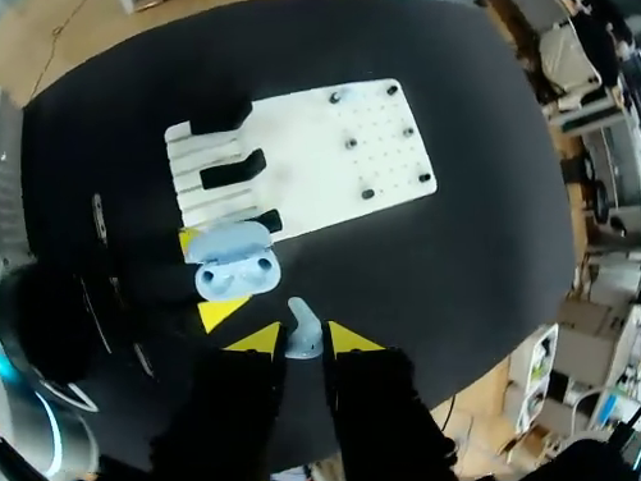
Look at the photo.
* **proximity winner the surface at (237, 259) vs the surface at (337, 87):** surface at (237, 259)
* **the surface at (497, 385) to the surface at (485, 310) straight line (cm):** 140
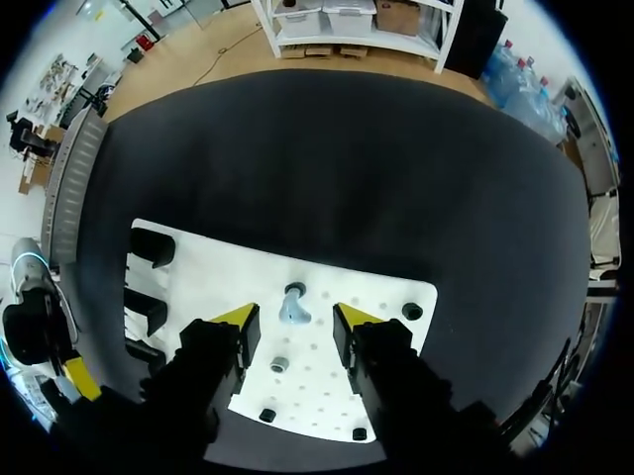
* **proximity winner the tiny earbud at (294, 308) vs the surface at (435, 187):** tiny earbud at (294, 308)
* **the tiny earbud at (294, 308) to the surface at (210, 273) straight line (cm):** 8
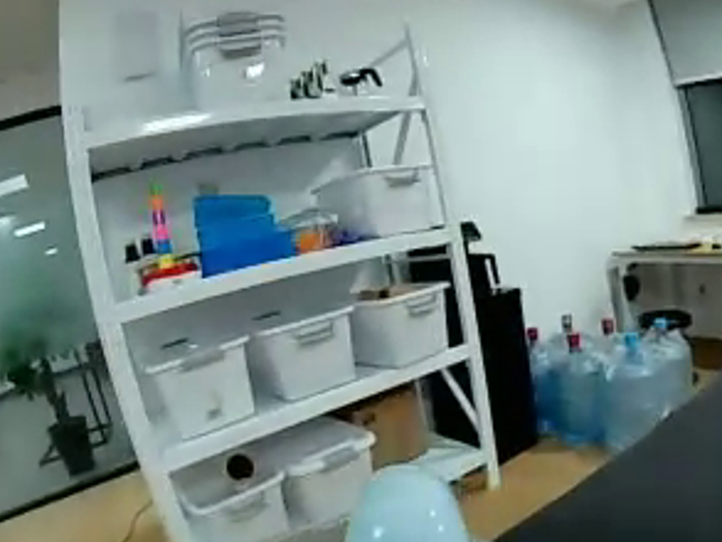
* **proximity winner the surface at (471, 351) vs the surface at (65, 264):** surface at (471, 351)
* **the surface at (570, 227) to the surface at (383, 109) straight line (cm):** 144
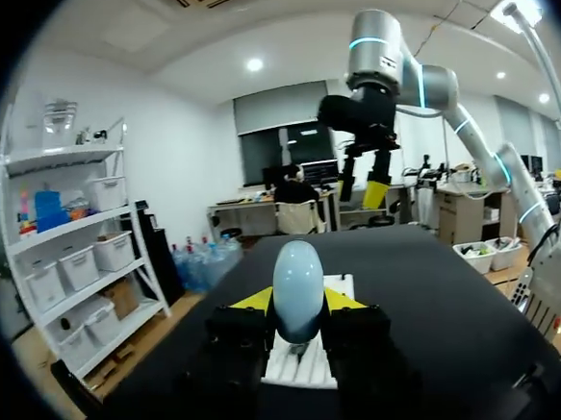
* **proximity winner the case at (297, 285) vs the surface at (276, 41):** case at (297, 285)
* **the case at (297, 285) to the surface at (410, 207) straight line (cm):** 281
